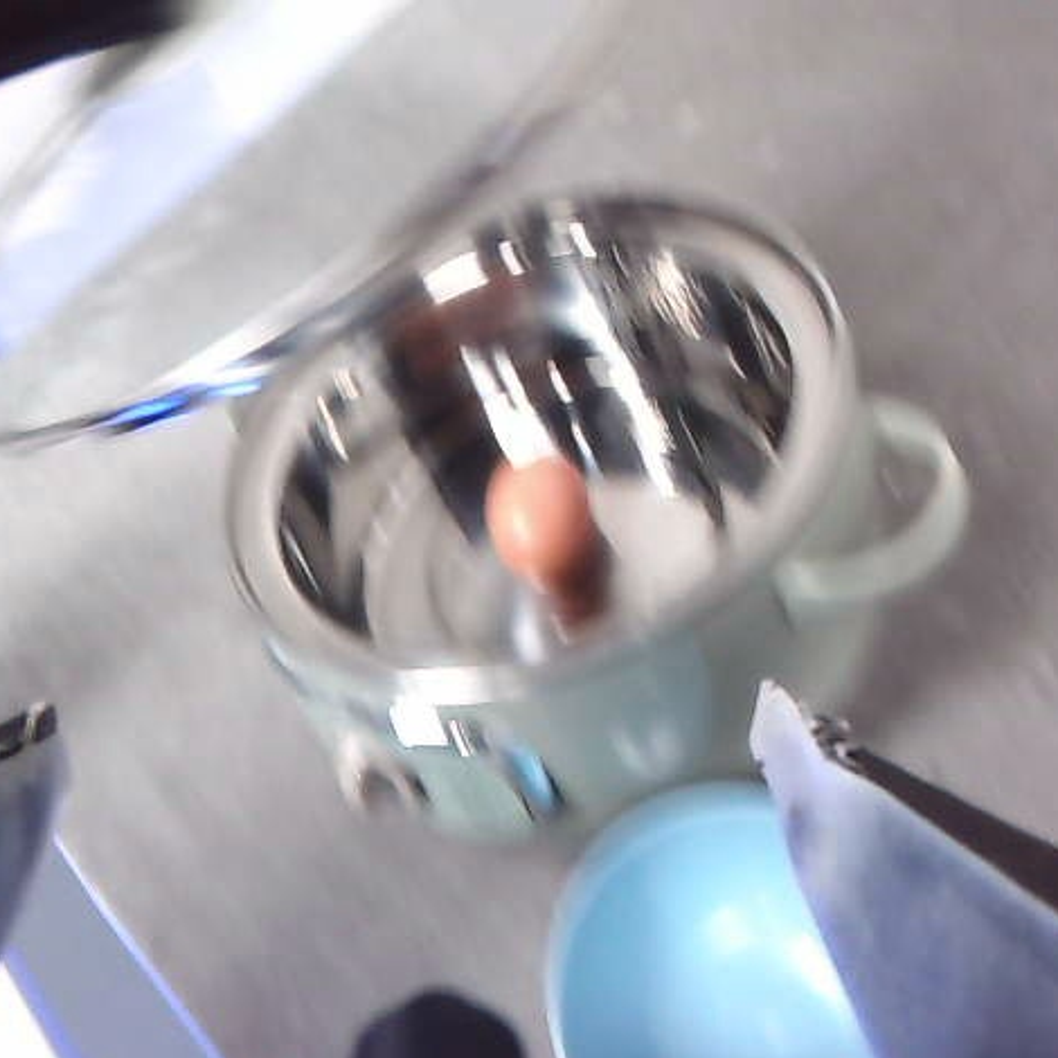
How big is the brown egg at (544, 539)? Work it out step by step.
Physical span ≈ 5.8 cm
Opposite edges: (525, 463), (559, 599)
Apparent span = √((559 - 525)² + (599 - 463)²) = 140 px
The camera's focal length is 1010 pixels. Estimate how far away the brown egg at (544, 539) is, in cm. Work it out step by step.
Depth = focal length × physical span / apparent span = 1010 × 5.8 / 140 = 41.8 cm
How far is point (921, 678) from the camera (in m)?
0.394
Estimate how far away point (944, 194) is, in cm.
53.9
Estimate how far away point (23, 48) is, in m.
0.283
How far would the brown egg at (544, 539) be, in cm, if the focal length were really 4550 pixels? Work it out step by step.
Depth = focal length × physical span / apparent span = 4550 × 5.8 / 140 = 188.5 cm
